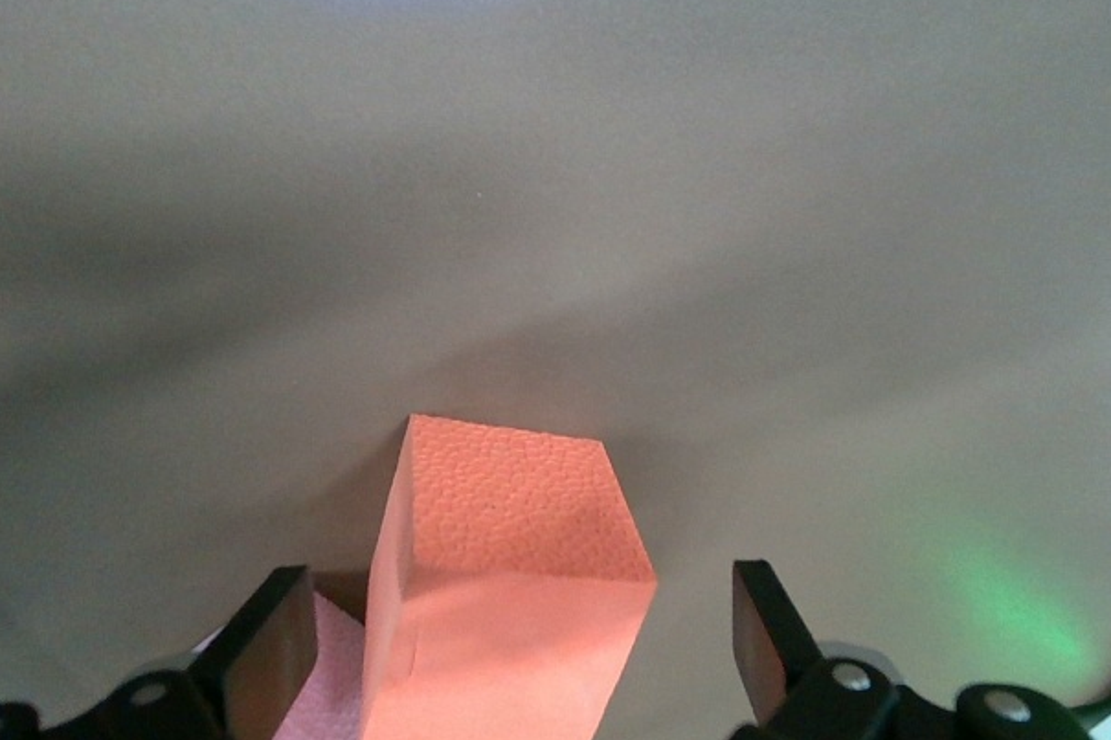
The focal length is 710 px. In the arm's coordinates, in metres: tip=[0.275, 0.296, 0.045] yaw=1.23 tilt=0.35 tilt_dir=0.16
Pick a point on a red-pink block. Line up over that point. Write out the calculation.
Red-pink block: at (515, 577)
Going straight down, the gripper lands at: (527, 571)
Error right in the picture ≈ -0.003 m
Error up in the picture ≈ 0.005 m
Picture right, in the arm's axes = (cos(yaw), sin(yaw)) = (cos(1.23), sin(1.23)) = (0.334, 0.942)
Picture up, in the arm's axes = (-sin(yaw), cos(yaw)) = (-0.942, 0.334)
Move = error right × picture right + error up × picture up = -0.003 × (0.334, 0.942) + 0.005 × (-0.942, 0.334) = (-0.006, -0.001) m
New position = tip + move = (0.275, 0.296) + (-0.006, -0.001) = (0.269, 0.295) m
Length of the move = √((-0.006)² + (-0.001)²) = 0.006 m
Lined up before moving (within 0.02 m)? 0.006 < 0.02, so yes
